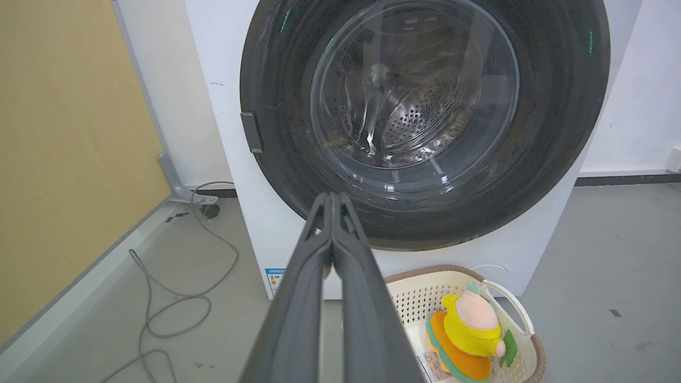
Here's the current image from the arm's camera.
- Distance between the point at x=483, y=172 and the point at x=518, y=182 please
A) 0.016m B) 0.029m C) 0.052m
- C
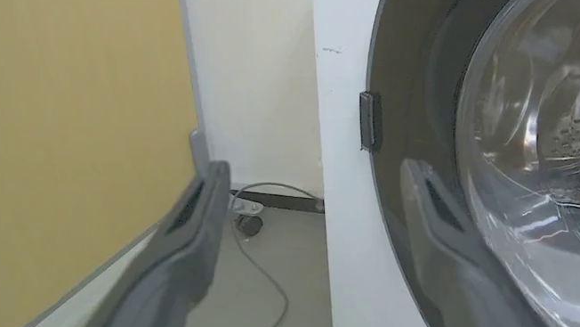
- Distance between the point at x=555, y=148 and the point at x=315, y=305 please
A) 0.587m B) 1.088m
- A
